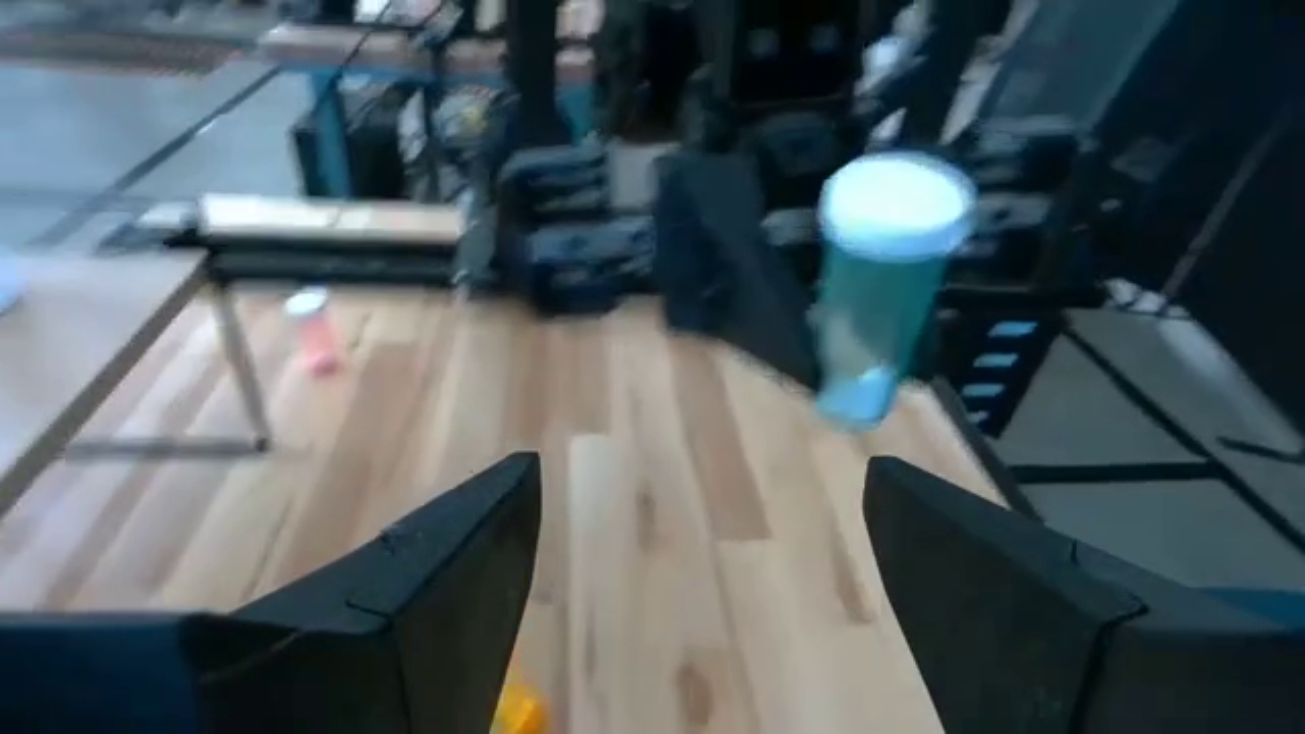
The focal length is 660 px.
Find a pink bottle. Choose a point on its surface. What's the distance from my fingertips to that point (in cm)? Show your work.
Where the fingertips would meet: pixel (718, 487), depth ≈ 11.0 cm
Pink bottle: pixel (306, 304), depth ≈ 48.4 cm
Ahead = object depth - fingertip depth = 48.4 - 11.0 = 37.4 cm
Right of the fingertips ≈ -26.8 cm
Down from the fingertips ≈ -6.9 cm
Straight-line distance = √(ahead² + right² + down²) = √(37.4² + (-26.8)² + (-6.9)²) = 46.5 cm
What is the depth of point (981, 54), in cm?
54.5
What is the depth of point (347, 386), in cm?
50.6
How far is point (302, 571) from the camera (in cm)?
37.4
